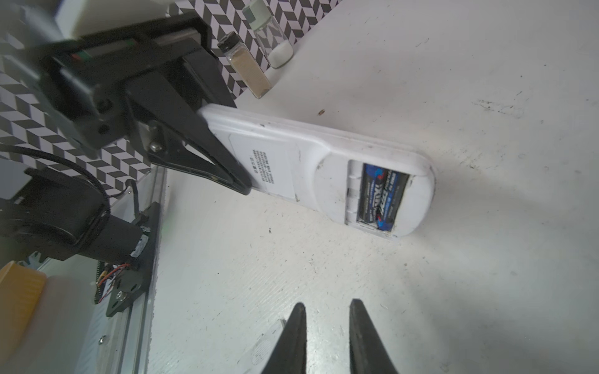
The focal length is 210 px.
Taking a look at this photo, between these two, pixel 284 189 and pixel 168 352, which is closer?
pixel 284 189

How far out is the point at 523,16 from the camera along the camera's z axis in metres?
0.217

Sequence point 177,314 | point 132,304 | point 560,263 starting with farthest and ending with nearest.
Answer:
point 132,304 > point 177,314 > point 560,263

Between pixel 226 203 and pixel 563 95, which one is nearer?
pixel 563 95

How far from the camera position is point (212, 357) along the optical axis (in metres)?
0.185

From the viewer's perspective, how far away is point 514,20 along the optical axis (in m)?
0.221

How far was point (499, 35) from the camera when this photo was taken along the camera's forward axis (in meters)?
0.218

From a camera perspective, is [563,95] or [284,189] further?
[563,95]

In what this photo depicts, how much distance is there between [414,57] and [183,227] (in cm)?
40.6

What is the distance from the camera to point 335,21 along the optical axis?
494 mm

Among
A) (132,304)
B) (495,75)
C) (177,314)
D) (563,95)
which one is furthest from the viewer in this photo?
(132,304)

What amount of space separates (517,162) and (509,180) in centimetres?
1.5

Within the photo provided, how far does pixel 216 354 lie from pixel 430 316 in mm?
181

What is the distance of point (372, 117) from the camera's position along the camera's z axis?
0.804 feet

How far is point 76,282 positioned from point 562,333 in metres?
0.675

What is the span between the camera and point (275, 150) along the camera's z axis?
117mm

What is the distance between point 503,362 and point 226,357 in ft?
0.637

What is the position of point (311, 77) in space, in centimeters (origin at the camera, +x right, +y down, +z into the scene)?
(-1.0, -20.8, 39.0)

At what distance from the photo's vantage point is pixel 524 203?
13.3 centimetres

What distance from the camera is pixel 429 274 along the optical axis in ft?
0.455

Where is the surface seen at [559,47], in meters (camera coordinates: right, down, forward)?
(0.207, -0.122, 0.180)

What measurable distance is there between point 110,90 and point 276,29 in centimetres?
45.0

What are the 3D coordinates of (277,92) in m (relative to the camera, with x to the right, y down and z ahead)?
(-0.082, -0.201, 0.431)
